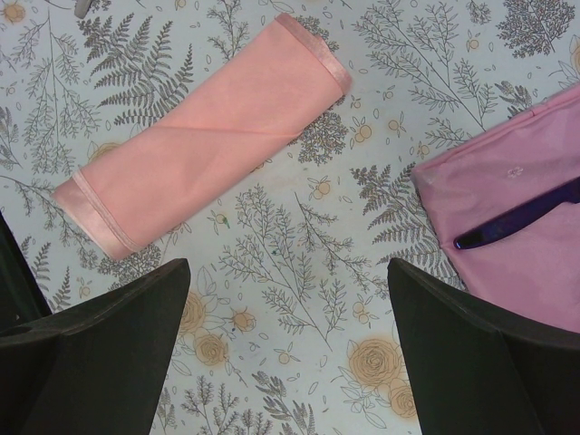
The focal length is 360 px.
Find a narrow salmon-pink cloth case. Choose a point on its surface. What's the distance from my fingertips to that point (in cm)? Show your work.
Where the fingertips would meet: at (287, 267), depth ≈ 14.9 cm
Narrow salmon-pink cloth case: at (154, 181), depth ≈ 29.1 cm
Forward = object depth - fingertip depth = 29.1 - 14.9 = 14.2 cm
Right of the fingertips ≈ -11.0 cm
Down from the fingertips ≈ -5.2 cm
Straight-line distance = √(forward² + right² + down²) = √(14.2² + (-11.0)² + (-5.2)²) = 18.7 cm
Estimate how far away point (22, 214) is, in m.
0.325
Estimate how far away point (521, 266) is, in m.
0.287
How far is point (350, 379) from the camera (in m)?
0.300
